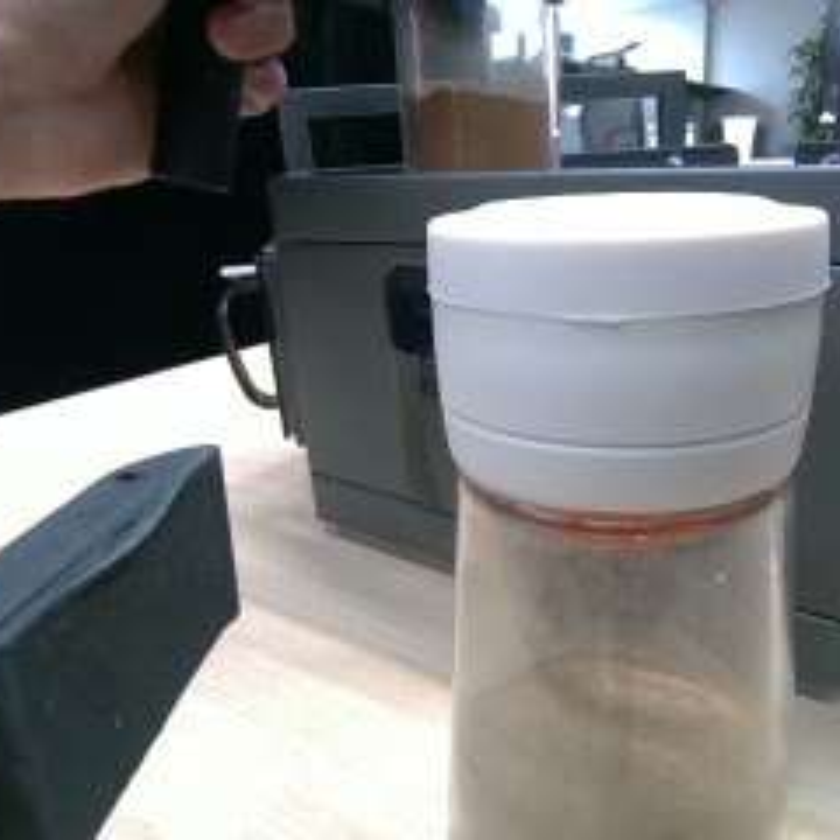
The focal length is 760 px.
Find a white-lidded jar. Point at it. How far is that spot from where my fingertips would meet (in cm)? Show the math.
Where the fingertips would meet: pixel (581, 464), depth ≈ 11.2 cm
White-lidded jar: pixel (628, 302), depth ≈ 8.8 cm
Forward = object depth - fingertip depth = 8.8 - 11.2 = -2.4 cm
Right of the fingertips ≈ 0.4 cm
Down from the fingertips ≈ -2.0 cm
Total distance = √(forward² + right² + down²) = √((-2.4)² + 0.4² + (-2.0)²) = 3.1 cm
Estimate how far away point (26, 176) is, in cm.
25.0
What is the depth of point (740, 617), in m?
0.11
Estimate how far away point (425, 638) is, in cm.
24.1
